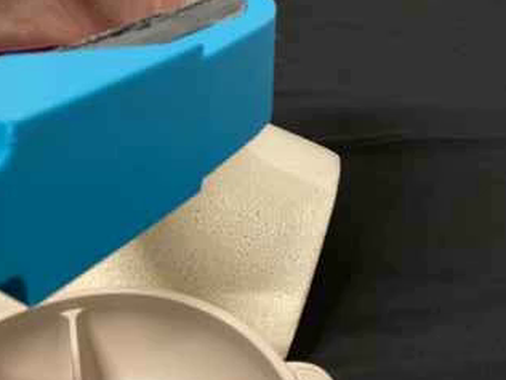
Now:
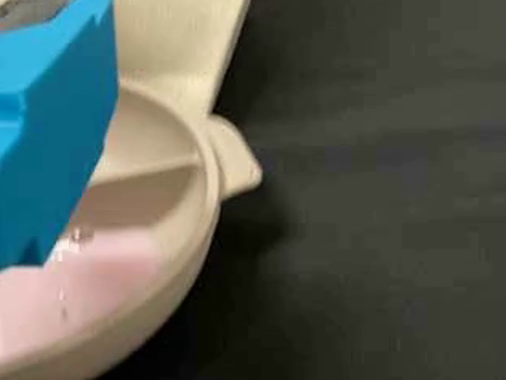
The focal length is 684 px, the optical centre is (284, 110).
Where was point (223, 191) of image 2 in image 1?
out of view
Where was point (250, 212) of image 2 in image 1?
out of view
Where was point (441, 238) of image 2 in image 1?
out of view
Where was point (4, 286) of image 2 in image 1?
out of view
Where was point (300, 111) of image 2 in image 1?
[388, 321]
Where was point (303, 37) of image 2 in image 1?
[385, 219]
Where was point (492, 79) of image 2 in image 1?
out of view
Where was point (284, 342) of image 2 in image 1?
out of view
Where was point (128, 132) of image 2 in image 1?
[214, 364]
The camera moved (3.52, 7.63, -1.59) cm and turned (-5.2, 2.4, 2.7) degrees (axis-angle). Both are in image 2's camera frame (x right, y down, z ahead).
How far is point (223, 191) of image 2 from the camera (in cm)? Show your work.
Same point in image 1: out of view, so can't triangulate
Depth ~ 27.6 cm
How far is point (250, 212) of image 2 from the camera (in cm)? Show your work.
Same point in image 1: out of view, so can't triangulate
Depth ~ 33.0 cm
